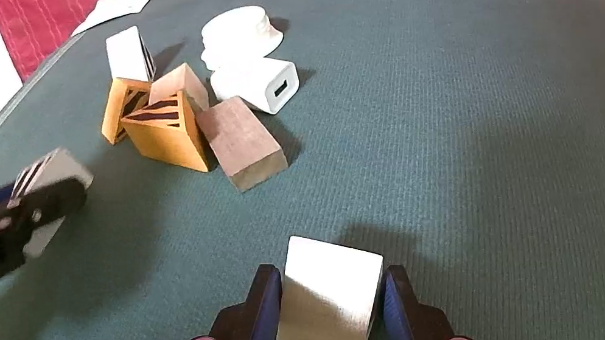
In pixel coordinates with the origin at the top-left and y increasing downward, which has the smaller y value: the brown block at 248,154 or the pale block at 328,297?
the brown block

If you read the image row by row starting at the top edge, which of the brown block at 248,154 or the pale block at 328,297 comes up first?
the brown block

Moving the brown block at 248,154 and the pale block at 328,297 only sideways so that one eclipses the other as seen from the camera, which does the eclipsing, the pale block at 328,297 or the brown block at 248,154?
the pale block

